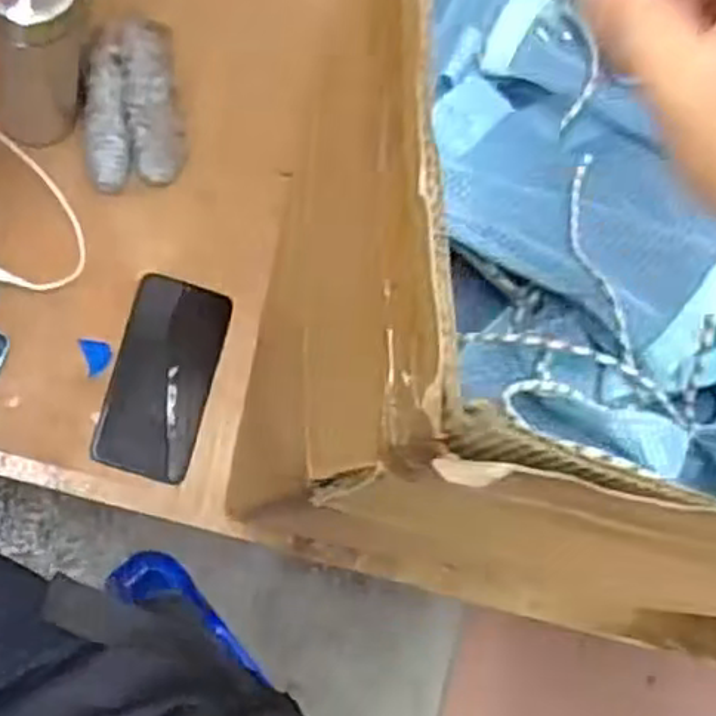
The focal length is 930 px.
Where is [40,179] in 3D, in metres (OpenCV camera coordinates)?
(-0.284, -0.159, 0.819)

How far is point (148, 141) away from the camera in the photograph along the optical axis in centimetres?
84.8

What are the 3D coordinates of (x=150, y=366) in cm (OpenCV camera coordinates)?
(-18.7, 0.7, 82.1)

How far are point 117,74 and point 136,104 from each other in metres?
0.030

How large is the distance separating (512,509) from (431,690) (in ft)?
1.814

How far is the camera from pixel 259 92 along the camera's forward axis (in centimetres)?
85.7

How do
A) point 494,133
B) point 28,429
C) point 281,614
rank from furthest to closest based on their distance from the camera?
point 281,614 > point 28,429 > point 494,133

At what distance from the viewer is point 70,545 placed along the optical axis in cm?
114.8

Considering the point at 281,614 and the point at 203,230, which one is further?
the point at 281,614

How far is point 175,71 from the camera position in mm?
869

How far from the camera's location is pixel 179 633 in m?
0.465

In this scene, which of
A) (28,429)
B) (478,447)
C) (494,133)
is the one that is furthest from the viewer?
(28,429)

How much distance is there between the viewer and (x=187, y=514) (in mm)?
814

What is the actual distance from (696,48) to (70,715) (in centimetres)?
36.5

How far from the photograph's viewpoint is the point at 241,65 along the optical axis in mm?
859

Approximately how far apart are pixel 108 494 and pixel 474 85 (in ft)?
1.448

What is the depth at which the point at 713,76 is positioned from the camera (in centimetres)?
31.8

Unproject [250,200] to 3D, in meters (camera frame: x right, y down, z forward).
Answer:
(-0.100, -0.138, 0.852)

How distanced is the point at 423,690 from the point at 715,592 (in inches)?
23.38

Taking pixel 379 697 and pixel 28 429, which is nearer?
pixel 28 429

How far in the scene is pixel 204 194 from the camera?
33.63 inches

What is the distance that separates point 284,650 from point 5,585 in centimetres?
79.6

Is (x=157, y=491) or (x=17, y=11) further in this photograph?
(x=157, y=491)
